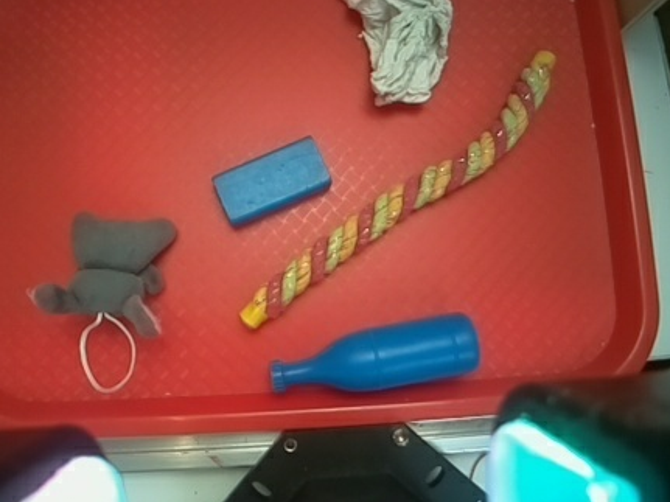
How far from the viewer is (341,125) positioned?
1.010 ft

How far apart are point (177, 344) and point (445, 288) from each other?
0.156 m

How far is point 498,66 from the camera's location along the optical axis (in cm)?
32.3

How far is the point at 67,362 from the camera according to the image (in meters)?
0.275

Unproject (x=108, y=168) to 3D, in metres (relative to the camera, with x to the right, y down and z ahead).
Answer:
(-0.131, -0.048, 0.292)

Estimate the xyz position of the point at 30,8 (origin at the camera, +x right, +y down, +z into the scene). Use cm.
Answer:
(-18.6, -15.0, 30.0)

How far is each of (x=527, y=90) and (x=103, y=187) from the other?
25.5 cm

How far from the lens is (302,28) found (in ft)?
1.031

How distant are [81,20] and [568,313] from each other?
13.44 inches

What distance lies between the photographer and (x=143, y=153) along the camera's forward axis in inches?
11.60

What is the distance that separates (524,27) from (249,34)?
17.2 cm

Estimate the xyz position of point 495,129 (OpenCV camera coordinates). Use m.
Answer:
(0.095, -0.072, 0.310)

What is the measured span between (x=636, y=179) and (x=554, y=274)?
75 mm

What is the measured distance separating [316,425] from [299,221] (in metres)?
0.115

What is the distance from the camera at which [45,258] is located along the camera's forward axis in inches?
11.08

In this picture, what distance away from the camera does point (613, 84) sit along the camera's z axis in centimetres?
31.5

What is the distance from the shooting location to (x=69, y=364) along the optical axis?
0.901 feet

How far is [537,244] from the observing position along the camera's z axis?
12.20 inches
